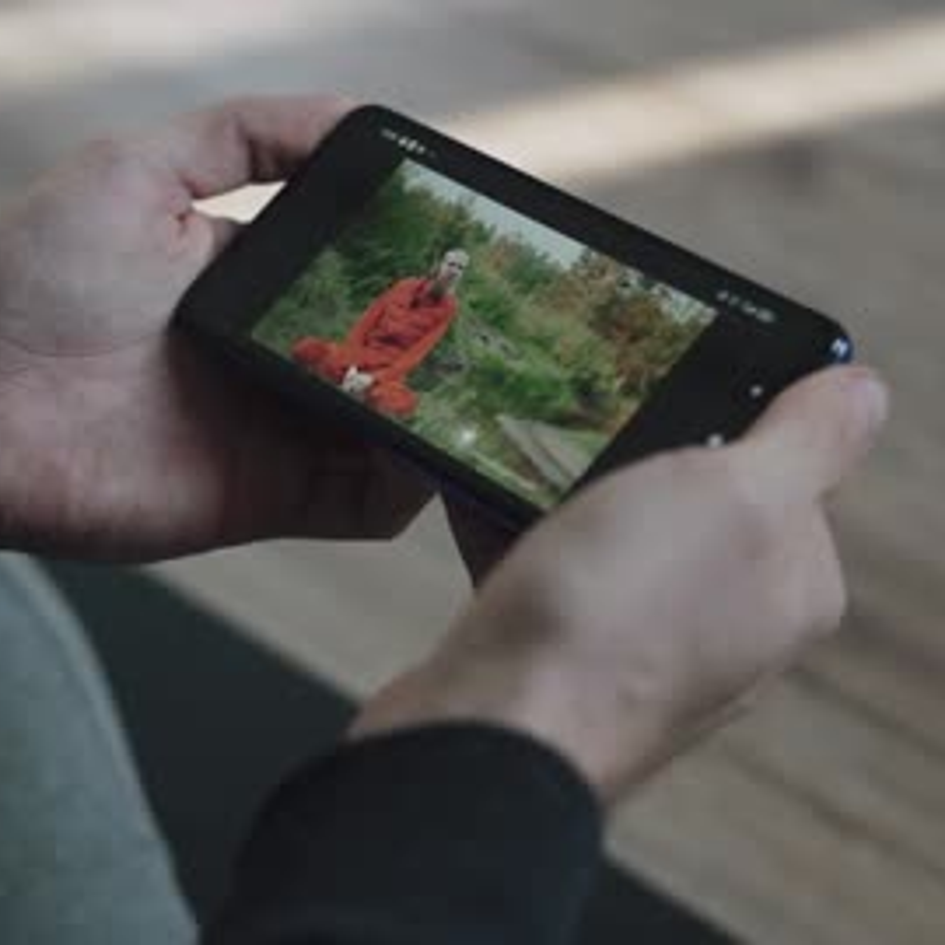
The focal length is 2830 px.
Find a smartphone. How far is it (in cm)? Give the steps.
Position in the image: (491, 316)
Opposite edges: (218, 260), (848, 358)
Apparent span = √((848 - 218)² + (358 - 260)²) = 638 px
True span ≈ 16.3 cm
Depth = focal length × true span / apparent span = 2830 × 16.3 / 638 = 72.3 cm
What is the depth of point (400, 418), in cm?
71.6
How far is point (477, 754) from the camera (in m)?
0.587
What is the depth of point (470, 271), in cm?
73.5
